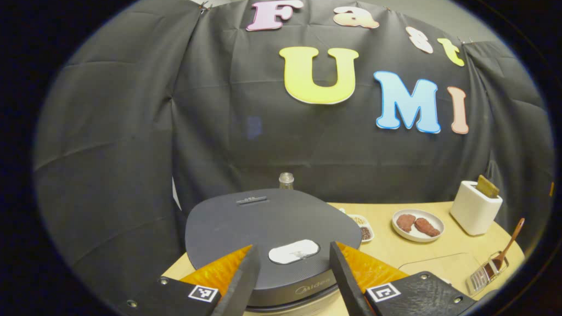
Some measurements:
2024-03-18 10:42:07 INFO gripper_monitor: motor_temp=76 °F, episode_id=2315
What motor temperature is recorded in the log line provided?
76 °F
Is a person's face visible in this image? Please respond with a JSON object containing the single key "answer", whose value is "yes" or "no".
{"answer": "no"}
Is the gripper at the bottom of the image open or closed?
The gripper is open.
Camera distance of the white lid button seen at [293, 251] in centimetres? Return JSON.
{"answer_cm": 15.5}
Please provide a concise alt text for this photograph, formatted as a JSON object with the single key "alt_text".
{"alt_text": "Wrist-camera view of a tabletop with a dark rounded appliance, food on a dish and a white toaster, in front of a dark curtain decorated with colourful letters."}
